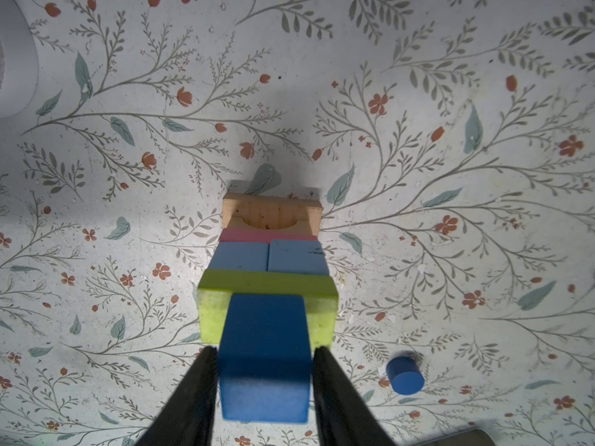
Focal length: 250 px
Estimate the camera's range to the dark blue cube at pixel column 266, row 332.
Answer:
The camera is 0.087 meters from the dark blue cube at pixel column 266, row 332.
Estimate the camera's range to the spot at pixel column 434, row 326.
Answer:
The camera is 0.252 meters from the spot at pixel column 434, row 326.
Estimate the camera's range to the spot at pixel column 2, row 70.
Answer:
The camera is 0.132 meters from the spot at pixel column 2, row 70.
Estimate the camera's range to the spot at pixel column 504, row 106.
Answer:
The camera is 0.188 meters from the spot at pixel column 504, row 106.
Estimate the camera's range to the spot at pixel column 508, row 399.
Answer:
The camera is 0.289 meters from the spot at pixel column 508, row 399.
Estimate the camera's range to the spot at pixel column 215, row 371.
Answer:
The camera is 0.082 meters from the spot at pixel column 215, row 371.
